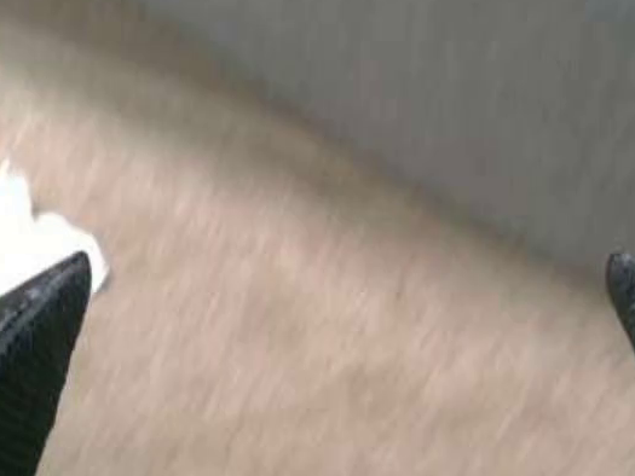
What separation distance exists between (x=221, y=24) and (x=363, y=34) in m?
0.139

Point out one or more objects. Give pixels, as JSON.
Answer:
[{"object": "white scrap", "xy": [11, 233]}]

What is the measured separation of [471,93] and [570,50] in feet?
0.199

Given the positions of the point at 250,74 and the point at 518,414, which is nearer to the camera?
the point at 518,414

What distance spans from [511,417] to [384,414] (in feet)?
0.244

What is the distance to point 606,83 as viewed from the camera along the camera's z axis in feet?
1.003

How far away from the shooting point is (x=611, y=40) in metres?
0.295

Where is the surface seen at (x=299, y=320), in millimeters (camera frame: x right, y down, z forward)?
(-12, 41, 382)

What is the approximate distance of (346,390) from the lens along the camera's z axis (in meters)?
0.350

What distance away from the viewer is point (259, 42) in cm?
44.9

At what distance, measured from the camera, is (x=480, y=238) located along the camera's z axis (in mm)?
405

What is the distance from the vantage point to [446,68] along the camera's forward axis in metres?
0.356

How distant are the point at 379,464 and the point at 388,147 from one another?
0.171 metres

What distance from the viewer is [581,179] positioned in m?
0.341

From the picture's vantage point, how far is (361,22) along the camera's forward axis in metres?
0.380

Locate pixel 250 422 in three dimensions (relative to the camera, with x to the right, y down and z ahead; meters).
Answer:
(-0.038, 0.079, 0.334)

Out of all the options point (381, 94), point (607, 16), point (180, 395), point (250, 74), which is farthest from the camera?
point (250, 74)

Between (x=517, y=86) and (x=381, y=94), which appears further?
(x=381, y=94)
